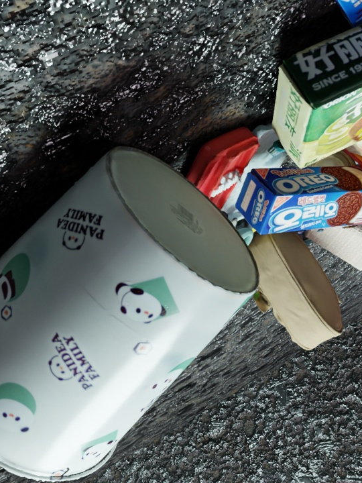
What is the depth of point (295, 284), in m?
0.919
